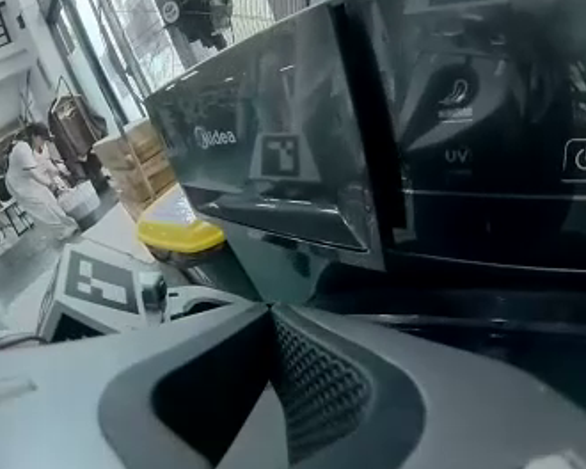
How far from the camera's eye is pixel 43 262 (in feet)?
7.52

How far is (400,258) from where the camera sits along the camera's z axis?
5.85 inches

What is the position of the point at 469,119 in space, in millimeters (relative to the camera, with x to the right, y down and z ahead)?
(68, -40, 86)

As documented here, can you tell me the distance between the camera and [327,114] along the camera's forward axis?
0.11m

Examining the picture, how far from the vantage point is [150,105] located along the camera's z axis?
196 millimetres

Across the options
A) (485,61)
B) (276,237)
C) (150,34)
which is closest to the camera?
(485,61)

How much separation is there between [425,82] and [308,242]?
0.12 meters

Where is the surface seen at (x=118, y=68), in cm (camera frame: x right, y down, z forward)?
(-163.8, -148.4, 188.0)

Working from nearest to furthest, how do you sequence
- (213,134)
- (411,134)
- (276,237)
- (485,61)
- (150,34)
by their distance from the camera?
(485,61) < (411,134) < (213,134) < (276,237) < (150,34)

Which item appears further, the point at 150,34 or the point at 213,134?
the point at 150,34

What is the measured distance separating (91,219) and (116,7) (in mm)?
2141

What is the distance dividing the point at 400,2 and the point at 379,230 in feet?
0.34

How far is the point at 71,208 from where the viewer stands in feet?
7.63

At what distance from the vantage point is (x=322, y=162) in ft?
0.42

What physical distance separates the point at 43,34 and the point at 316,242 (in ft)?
15.61

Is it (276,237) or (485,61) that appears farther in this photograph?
(276,237)

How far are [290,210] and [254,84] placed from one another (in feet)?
0.26

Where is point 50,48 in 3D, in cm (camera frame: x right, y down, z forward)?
(-338.3, -239.9, 228.4)

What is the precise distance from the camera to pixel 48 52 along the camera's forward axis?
7.493 feet

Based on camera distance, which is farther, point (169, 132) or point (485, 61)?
point (169, 132)

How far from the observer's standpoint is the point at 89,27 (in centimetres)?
181.1

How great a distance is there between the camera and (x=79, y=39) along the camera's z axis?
192.7 centimetres

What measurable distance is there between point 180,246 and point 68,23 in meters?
3.76
